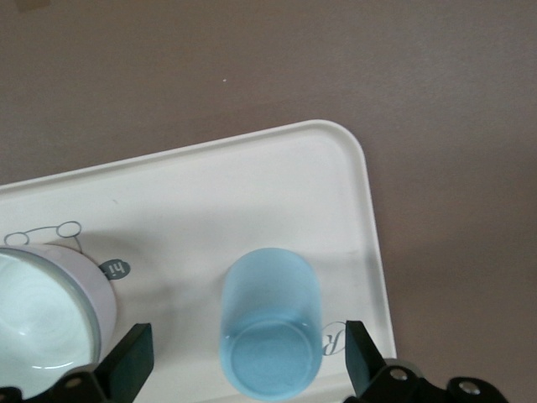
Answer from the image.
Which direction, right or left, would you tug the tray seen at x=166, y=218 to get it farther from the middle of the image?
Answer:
left
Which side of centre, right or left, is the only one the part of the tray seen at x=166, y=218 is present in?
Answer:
left
